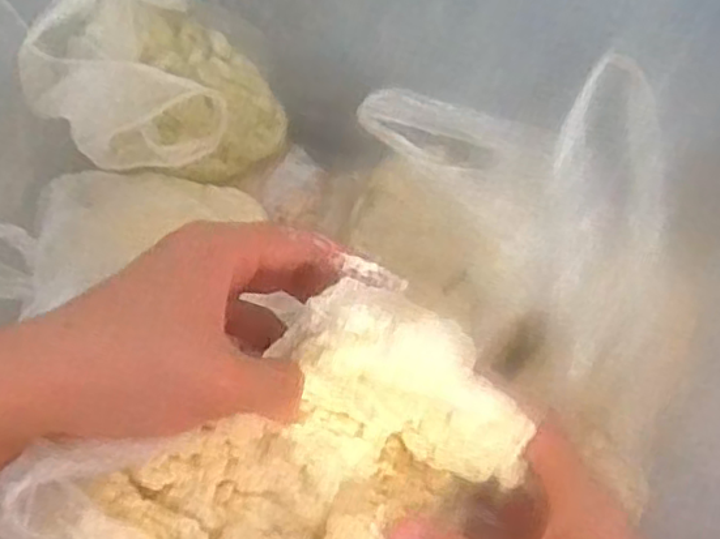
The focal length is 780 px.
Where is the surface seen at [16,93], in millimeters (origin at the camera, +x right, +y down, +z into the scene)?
(-279, -141, 638)

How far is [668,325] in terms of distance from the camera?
694 millimetres

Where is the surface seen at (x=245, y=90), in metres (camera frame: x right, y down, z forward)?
(-0.104, -0.158, 0.710)

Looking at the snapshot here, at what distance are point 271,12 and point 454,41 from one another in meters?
0.157

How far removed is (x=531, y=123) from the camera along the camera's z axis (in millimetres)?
690

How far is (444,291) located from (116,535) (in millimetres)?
479

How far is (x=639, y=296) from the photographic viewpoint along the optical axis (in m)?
0.622

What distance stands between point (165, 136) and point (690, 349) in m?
0.494

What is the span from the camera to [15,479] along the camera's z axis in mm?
263

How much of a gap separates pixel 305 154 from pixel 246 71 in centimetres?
10.8

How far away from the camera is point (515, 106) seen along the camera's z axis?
687mm

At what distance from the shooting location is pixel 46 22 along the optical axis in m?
0.610

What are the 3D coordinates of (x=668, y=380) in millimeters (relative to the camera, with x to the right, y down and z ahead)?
(264, 97, 675)

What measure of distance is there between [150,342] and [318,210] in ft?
1.469

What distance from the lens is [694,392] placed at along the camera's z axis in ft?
2.096

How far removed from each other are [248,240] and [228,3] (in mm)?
431

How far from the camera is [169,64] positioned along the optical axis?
2.276 feet

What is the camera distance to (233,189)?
2.431 ft
